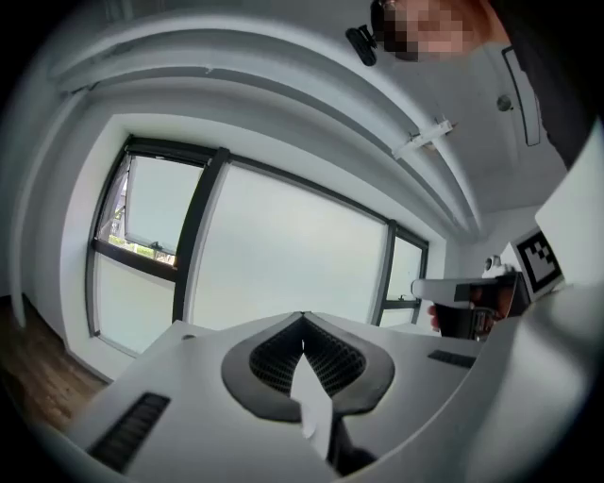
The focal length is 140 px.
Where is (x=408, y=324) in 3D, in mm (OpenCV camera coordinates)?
(1016, 795, 1071)

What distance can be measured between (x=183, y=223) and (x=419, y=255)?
8.112 ft

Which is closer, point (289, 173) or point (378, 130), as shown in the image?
point (378, 130)

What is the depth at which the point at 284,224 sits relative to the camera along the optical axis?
40.27 inches

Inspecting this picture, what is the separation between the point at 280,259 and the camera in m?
1.00

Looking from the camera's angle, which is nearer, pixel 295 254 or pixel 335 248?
pixel 295 254

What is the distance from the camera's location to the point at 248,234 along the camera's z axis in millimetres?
934

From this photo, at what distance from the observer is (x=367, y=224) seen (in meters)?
1.30

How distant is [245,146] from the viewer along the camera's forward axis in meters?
0.76

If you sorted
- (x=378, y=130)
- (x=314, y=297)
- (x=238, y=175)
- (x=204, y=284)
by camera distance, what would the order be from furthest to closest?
(x=314, y=297), (x=238, y=175), (x=204, y=284), (x=378, y=130)

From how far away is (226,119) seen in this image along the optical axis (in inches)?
22.60

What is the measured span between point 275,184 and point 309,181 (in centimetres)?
25.8

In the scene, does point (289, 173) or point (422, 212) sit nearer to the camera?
point (289, 173)

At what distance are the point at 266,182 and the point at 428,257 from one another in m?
2.15

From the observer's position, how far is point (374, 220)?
52.25 inches

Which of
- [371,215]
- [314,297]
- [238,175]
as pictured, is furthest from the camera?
[371,215]

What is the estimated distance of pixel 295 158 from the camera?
0.82m

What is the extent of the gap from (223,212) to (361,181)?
95.7 cm

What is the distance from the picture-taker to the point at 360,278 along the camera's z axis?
4.114 ft

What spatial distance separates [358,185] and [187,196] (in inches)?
47.28

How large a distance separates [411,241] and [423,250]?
14.19 inches

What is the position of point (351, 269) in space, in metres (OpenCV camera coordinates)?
(0.437, 0.239, 1.217)

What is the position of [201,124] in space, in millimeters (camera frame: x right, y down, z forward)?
(-572, -675, 567)
